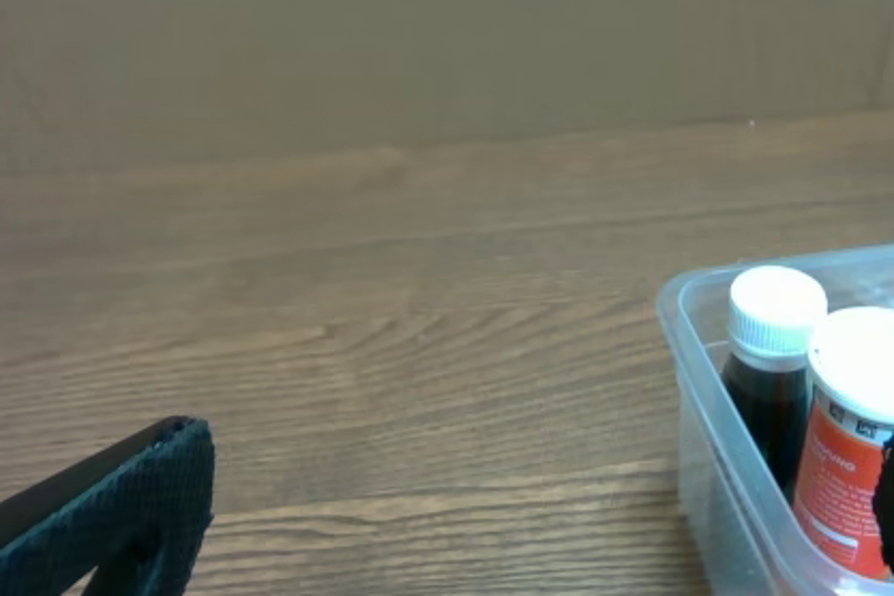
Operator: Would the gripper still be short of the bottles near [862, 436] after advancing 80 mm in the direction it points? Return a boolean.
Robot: False
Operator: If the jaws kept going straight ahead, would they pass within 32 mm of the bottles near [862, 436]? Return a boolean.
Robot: False
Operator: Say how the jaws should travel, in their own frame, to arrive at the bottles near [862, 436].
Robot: Right: 70 mm, down: 38 mm and forward: 43 mm
